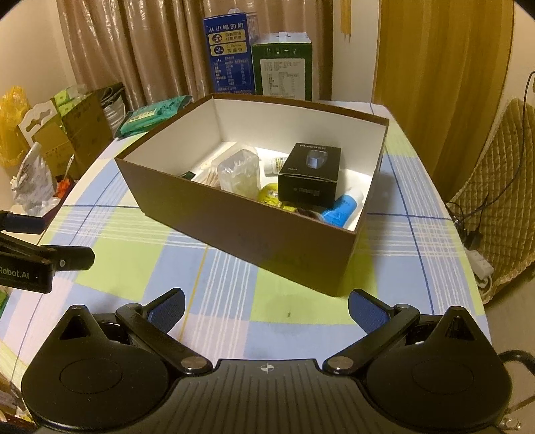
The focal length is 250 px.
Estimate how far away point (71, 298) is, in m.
0.293
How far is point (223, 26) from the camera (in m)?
0.369
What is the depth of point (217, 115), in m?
0.467
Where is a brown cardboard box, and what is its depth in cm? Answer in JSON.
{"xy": [305, 250], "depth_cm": 23.5}
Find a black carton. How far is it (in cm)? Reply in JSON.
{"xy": [309, 174], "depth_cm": 31.5}
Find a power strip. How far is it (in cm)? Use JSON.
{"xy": [474, 259], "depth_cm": 55.9}
